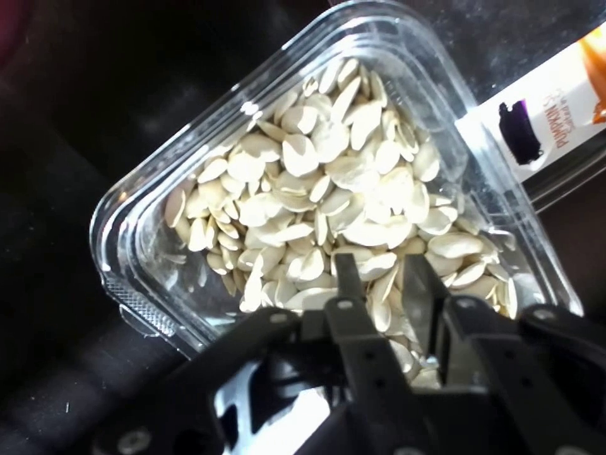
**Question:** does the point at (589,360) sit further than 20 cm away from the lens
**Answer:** no

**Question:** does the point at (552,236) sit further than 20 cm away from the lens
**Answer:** yes

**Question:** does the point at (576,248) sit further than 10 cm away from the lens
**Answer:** yes

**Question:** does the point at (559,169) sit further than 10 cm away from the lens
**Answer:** yes

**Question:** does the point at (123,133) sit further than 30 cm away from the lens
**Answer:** no

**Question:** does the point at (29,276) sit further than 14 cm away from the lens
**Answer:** yes

